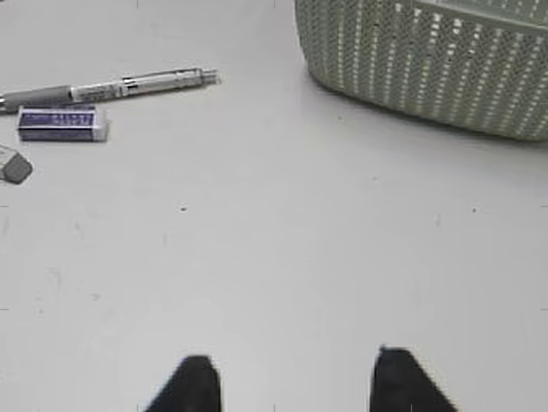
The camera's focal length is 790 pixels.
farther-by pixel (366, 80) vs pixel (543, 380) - 109 mm
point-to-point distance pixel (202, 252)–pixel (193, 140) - 86 mm
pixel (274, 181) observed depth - 463 mm
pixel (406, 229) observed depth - 440 mm
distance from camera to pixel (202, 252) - 427 mm
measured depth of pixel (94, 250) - 427 mm
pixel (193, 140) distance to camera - 484 mm
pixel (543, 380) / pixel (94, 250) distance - 239 mm
